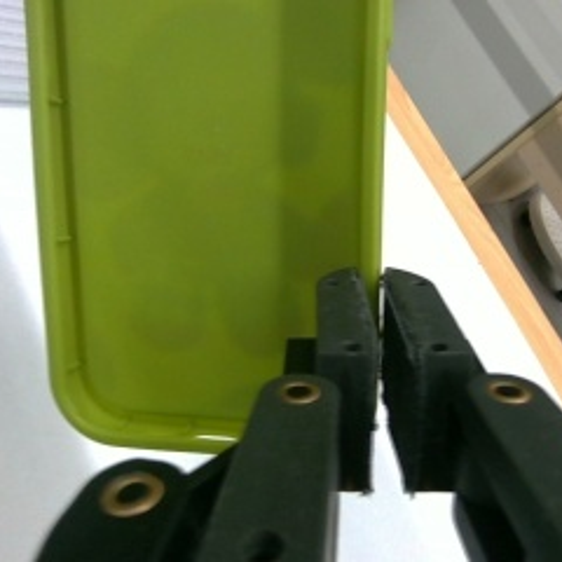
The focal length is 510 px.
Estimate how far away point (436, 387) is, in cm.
7.4
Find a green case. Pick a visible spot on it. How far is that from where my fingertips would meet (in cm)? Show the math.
Where the fingertips would meet: pixel (366, 319), depth ≈ 11.2 cm
Green case: pixel (209, 99), depth ≈ 11.8 cm
Ahead = object depth - fingertip depth = 11.8 - 11.2 = 0.6 cm
Right of the fingertips ≈ -3.6 cm
Down from the fingertips ≈ -5.1 cm
Distance = √(ahead² + right² + down²) = √(0.6² + (-3.6)² + (-5.1)²) = 6.3 cm
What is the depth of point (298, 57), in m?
0.115
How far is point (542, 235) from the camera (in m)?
1.837
